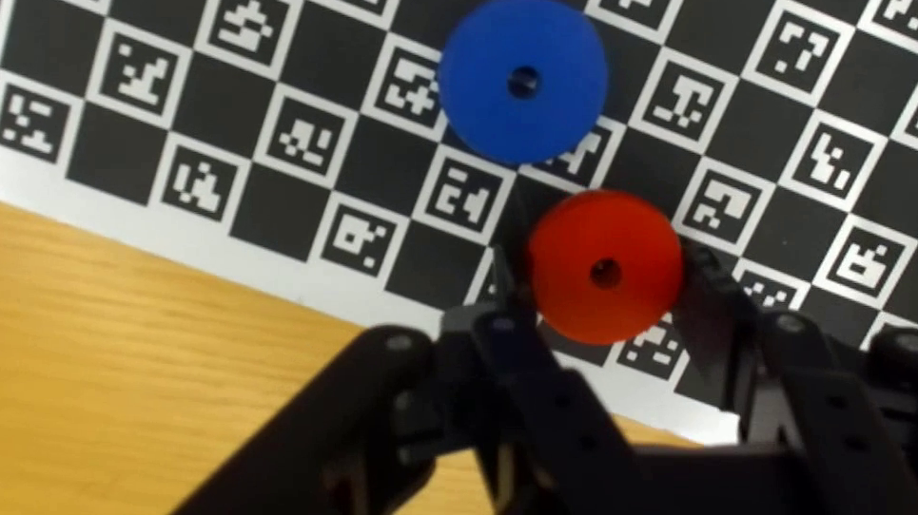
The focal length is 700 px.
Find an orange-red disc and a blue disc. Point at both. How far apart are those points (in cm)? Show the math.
Orange-red disc: pixel (606, 267), depth ≈ 16.9 cm
Blue disc: pixel (523, 102), depth ≈ 15.4 cm
Offset across the image ≈ 4.4 cm
Depth offset = 16.9 - 15.4 = 1.5 cm
Straight-line distance = sqrt(offset across the image^2 + depth offset^2) = sqrt(4.4^2 + 1.5^2) = 4.6 cm
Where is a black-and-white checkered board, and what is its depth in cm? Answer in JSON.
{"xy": [151, 72], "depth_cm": 16.2}
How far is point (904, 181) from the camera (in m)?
0.170
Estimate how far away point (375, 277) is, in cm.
17.4
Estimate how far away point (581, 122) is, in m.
0.155
